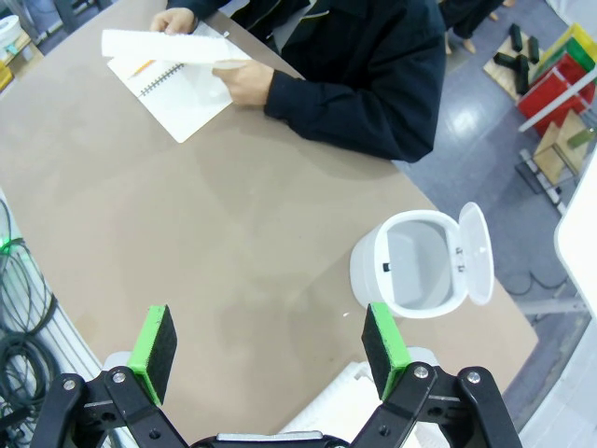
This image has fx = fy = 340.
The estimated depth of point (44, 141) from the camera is 525 millimetres.
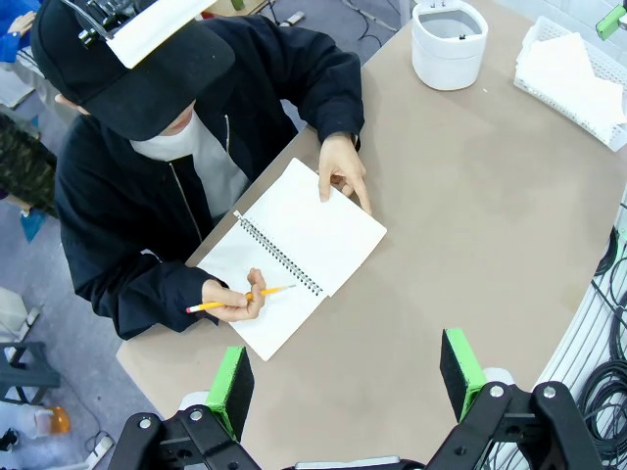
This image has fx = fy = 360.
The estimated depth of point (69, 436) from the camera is 1404 millimetres.
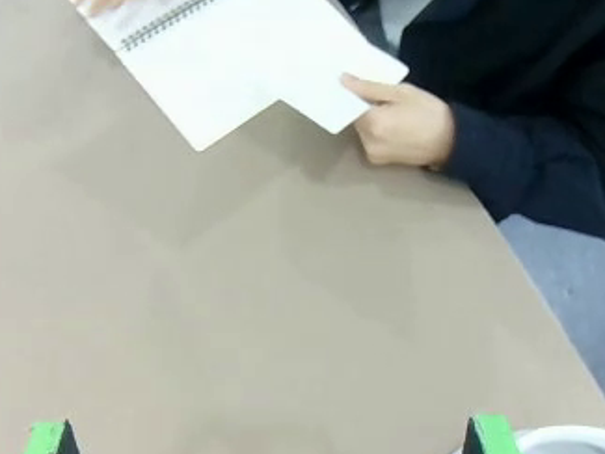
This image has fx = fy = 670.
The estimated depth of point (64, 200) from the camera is 581 millimetres.
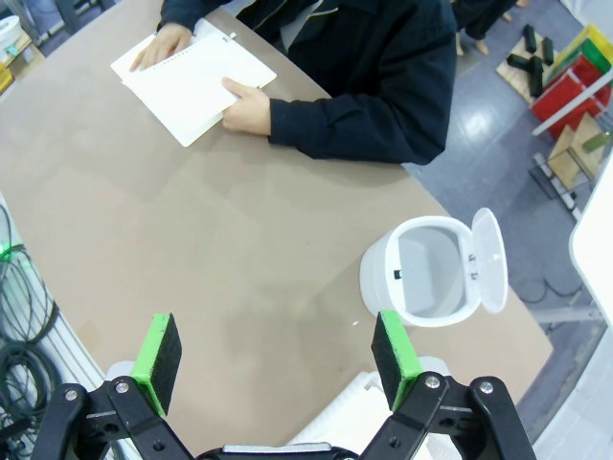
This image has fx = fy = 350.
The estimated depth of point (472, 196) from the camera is 1514 millimetres.
